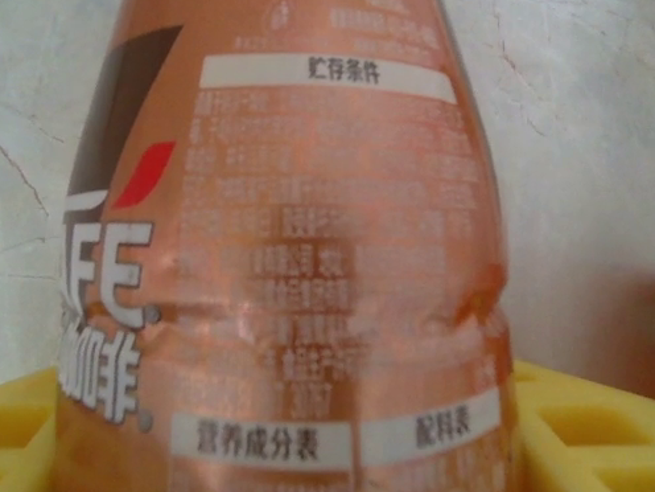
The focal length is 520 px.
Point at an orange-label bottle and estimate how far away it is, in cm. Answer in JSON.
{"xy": [285, 327], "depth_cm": 5.1}
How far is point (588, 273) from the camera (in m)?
0.104
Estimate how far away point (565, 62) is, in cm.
10.8
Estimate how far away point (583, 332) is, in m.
0.103
